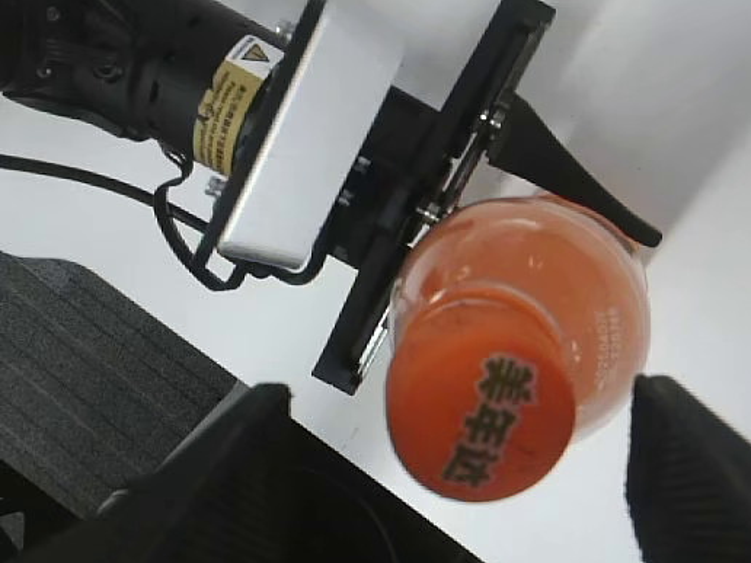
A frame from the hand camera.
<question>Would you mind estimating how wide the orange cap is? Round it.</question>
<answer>3 centimeters</answer>
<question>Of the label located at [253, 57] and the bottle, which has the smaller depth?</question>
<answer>The bottle</answer>
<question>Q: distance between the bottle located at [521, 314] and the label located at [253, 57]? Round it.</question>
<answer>17 centimeters</answer>
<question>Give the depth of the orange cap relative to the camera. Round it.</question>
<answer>11 centimeters</answer>
